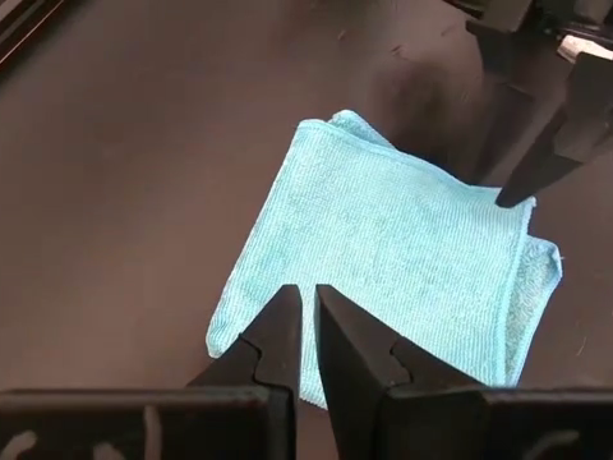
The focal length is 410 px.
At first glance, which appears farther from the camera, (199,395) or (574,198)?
(574,198)

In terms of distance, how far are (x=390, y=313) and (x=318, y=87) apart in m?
0.14

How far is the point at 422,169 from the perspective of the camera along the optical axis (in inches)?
10.17

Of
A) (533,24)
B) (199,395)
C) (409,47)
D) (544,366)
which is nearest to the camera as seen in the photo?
(199,395)

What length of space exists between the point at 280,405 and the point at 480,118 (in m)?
0.28

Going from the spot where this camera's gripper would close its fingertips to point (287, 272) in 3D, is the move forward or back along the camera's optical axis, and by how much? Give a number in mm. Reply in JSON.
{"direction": "forward", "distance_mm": 118}

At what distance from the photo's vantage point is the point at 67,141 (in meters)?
0.23

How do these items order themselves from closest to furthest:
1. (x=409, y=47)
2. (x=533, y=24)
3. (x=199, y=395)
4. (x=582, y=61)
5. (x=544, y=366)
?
(x=199, y=395), (x=582, y=61), (x=533, y=24), (x=544, y=366), (x=409, y=47)

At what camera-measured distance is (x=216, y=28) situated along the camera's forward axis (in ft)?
0.86

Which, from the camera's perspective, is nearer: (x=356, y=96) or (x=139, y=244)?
(x=139, y=244)

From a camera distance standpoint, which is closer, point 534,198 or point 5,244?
point 5,244

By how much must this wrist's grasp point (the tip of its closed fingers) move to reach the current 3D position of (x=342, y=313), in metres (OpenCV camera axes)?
(0.007, -0.003, -0.023)

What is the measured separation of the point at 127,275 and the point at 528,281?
8.95 inches

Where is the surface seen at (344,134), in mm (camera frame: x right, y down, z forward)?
(22, -58, 255)

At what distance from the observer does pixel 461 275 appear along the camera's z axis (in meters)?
0.24

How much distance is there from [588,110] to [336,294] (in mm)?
148

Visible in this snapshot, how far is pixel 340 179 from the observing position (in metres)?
0.25

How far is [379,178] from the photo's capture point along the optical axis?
0.827 ft

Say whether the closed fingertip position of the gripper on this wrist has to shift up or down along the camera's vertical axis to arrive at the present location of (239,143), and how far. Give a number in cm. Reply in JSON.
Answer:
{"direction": "up", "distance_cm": 7.2}

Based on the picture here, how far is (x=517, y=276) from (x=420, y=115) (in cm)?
11.3

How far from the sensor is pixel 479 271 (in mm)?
246

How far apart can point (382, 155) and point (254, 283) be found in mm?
110

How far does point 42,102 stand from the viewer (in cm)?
23.3

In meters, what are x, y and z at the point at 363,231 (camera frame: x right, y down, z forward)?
(0.032, 0.001, 0.242)

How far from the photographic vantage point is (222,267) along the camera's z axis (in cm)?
22.5

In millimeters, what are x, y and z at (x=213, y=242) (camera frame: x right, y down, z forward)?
(-52, 7, 228)

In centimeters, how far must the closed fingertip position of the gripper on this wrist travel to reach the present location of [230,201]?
13.8
